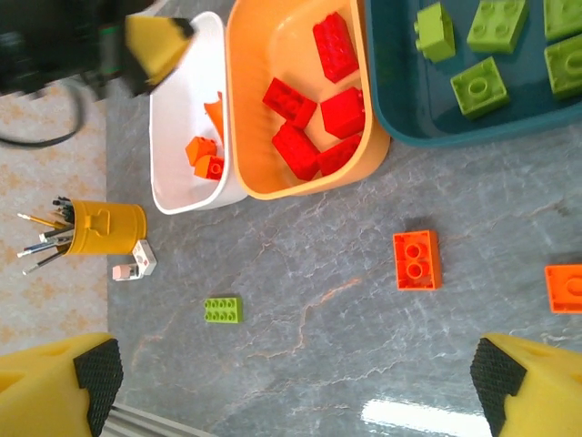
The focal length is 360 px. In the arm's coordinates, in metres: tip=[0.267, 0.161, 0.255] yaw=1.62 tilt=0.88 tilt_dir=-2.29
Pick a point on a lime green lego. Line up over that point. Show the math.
Lime green lego: pixel (433, 26)
Where the gripper would land: (498, 286)
Gap right in the picture ≈ -0.026 m
Gap up in the picture ≈ 0.209 m
Picture right, in the arm's axes = (cos(yaw), sin(yaw)) = (cos(1.62), sin(1.62)) = (-0.049, 0.999)
Picture up, in the arm's axes = (-sin(yaw), cos(yaw)) = (-0.999, -0.049)
Move = gap right × picture right + gap up × picture up = -0.026 × (-0.049, 0.999) + 0.209 × (-0.999, -0.049) = (-0.208, -0.036) m
New position = tip + move = (0.267, 0.161) + (-0.208, -0.036) = (0.059, 0.125) m
Distance to move = √((-0.208)² + (-0.036)²) = 0.211 m
Already lined up (within 0.02 m)? 0.211 ≥ 0.02, so no
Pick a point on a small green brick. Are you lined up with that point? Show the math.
Small green brick: pixel (500, 20)
Where the gripper would land: (498, 286)
Gap right in the picture ≈ 0.019 m
Gap up in the picture ≈ 0.200 m
Picture right, in the arm's axes = (cos(yaw), sin(yaw)) = (cos(1.62), sin(1.62)) = (-0.049, 0.999)
Picture up, in the arm's axes = (-sin(yaw), cos(yaw)) = (-0.999, -0.049)
Move = gap right × picture right + gap up × picture up = 0.019 × (-0.049, 0.999) + 0.200 × (-0.999, -0.049) = (-0.201, 0.009) m
New position = tip + move = (0.267, 0.161) + (-0.201, 0.009) = (0.066, 0.170) m
Distance to move = √((-0.201)² + 0.009²) = 0.201 m
Lined up (within 0.02 m)? 0.201 ≥ 0.02, so no
